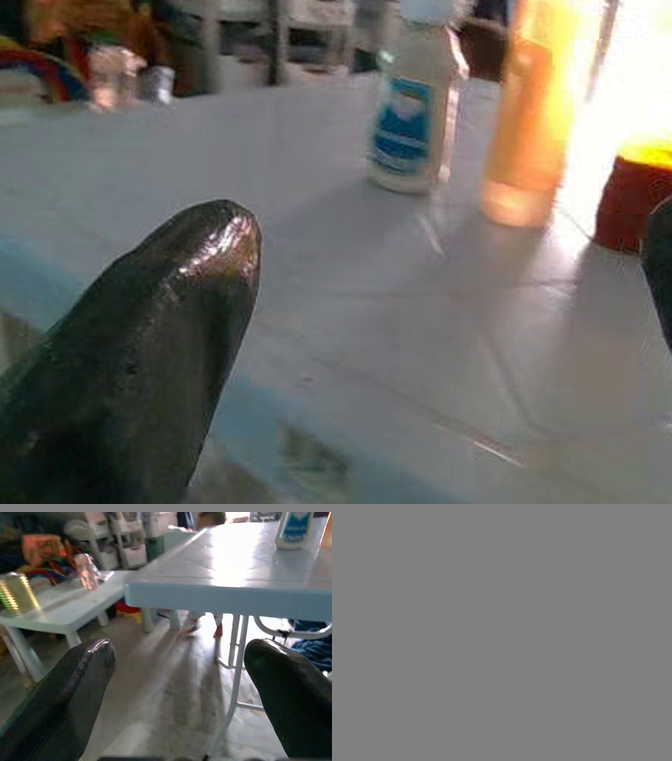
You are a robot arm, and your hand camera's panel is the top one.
### Next, the distance between the spot at pixel 494,166 and the white bottle at pixel 415,113. Roughly is fine. Don't use digits.
six centimetres

### Depth to the white bottle at pixel 415,113, please. Roughly is fine. Don't use digits.
forty-one centimetres

### The spot at pixel 295,236 is how far from the orange bottle at pixel 540,108? Roughly is fine. Don't use digits.
seventeen centimetres

### Which one is more in the foreground, the spot at pixel 520,439 or the orange bottle at pixel 540,108?
the spot at pixel 520,439

### the depth at the spot at pixel 494,166? Roughly is fine. Don't use digits.
forty centimetres

